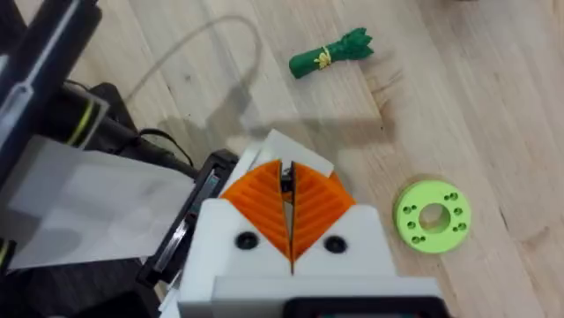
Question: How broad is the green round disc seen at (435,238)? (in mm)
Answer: Approx. 89 mm.

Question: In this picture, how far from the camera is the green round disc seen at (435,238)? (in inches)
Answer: Approx. 15.2 in.

